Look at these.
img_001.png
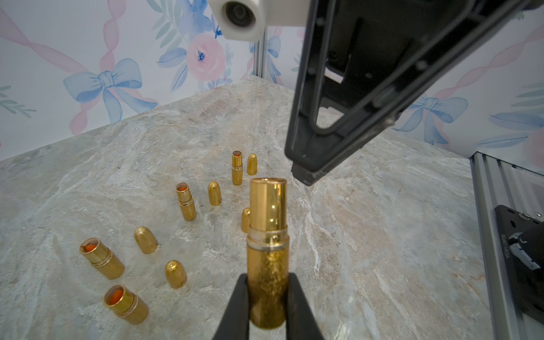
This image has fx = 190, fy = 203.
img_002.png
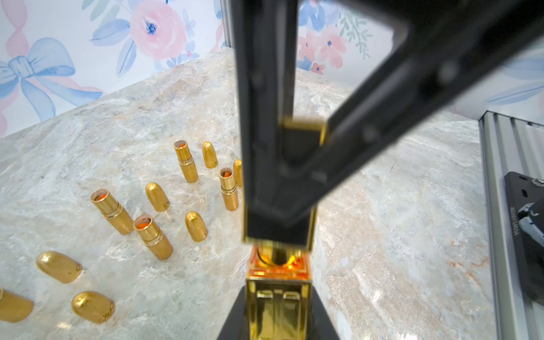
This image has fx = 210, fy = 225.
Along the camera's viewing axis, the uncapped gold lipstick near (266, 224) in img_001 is 8 cm out.
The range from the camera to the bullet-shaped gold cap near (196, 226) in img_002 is 23 cm.
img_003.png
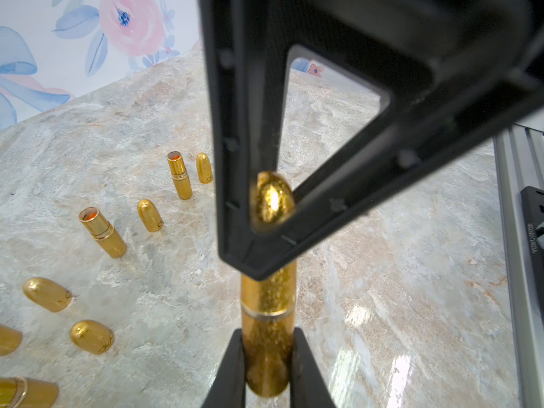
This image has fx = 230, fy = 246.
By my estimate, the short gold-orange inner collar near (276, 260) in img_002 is 7 cm from the camera.
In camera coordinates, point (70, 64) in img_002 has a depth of 42 cm.
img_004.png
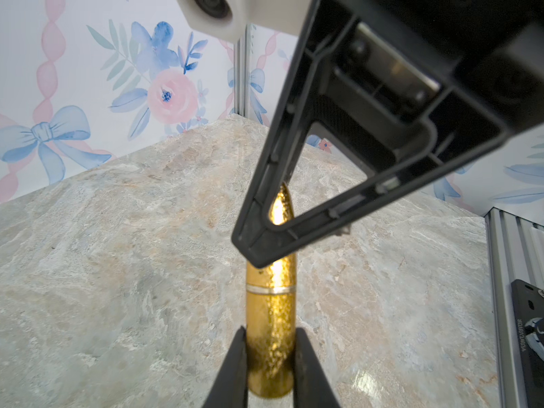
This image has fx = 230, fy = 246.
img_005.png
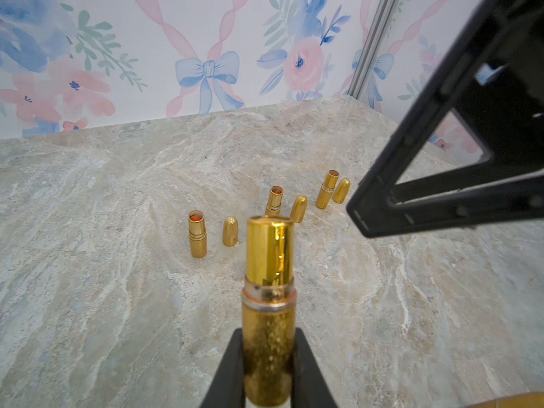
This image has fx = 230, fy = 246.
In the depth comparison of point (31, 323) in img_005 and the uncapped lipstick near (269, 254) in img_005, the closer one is the uncapped lipstick near (269, 254) in img_005.
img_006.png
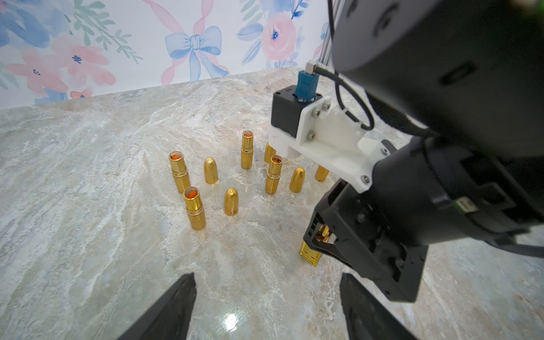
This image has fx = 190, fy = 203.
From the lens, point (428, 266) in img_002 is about 23 cm away.
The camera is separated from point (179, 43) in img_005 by 43 cm.
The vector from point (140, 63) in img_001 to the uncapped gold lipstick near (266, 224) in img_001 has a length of 55 cm.
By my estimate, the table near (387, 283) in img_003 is 24 cm from the camera.
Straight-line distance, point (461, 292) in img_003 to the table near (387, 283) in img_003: 8 cm.
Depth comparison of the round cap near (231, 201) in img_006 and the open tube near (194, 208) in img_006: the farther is the round cap.
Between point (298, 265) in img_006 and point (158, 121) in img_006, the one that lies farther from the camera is point (158, 121) in img_006.
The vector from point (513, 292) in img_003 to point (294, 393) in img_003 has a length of 32 cm.
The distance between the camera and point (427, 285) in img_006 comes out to 23 cm.
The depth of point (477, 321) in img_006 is 21 cm.
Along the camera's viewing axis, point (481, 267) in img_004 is 38 cm out.
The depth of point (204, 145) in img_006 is 35 cm.
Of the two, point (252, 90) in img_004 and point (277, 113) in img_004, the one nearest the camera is point (277, 113) in img_004.
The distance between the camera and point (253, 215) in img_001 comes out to 8 cm.
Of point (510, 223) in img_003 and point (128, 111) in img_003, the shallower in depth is point (510, 223) in img_003.
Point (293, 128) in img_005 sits 53 cm from the camera.
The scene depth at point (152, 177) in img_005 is 35 cm.
